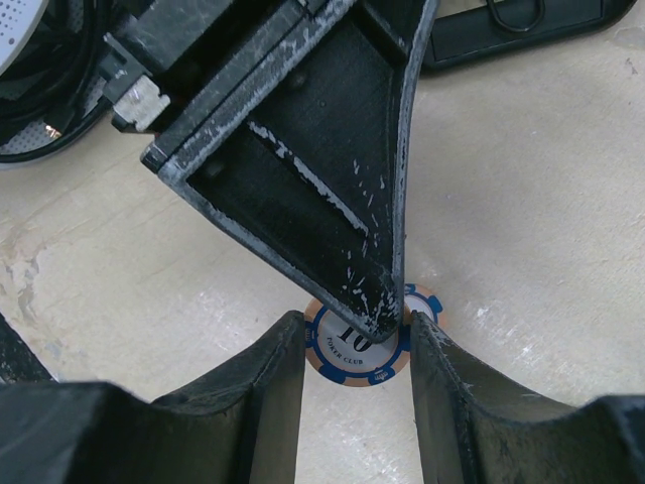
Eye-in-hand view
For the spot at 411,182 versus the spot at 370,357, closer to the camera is the spot at 370,357.
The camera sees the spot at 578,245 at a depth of 8.5in.
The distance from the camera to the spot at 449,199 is 9.3in.
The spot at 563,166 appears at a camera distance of 8.8in.
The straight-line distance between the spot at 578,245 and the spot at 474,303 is 2.4in.
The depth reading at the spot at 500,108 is 9.3in.
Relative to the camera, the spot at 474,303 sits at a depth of 8.9in.
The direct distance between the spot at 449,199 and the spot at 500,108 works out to 2.3in.
